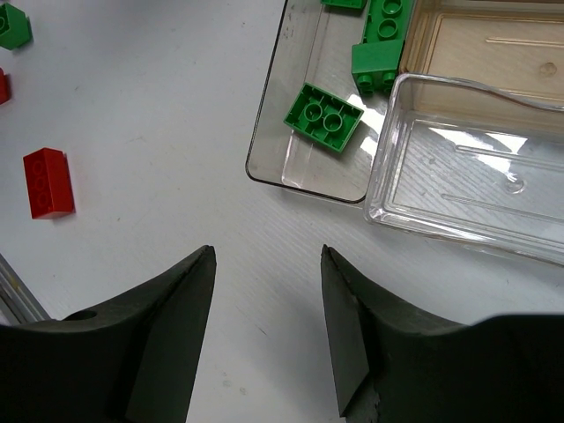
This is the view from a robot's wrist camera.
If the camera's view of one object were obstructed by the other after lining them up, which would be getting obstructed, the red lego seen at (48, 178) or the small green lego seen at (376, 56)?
the red lego
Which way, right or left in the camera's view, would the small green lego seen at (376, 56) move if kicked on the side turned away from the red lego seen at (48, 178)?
left
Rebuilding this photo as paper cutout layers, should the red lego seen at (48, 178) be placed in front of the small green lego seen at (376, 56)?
no
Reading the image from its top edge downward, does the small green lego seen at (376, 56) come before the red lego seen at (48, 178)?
yes
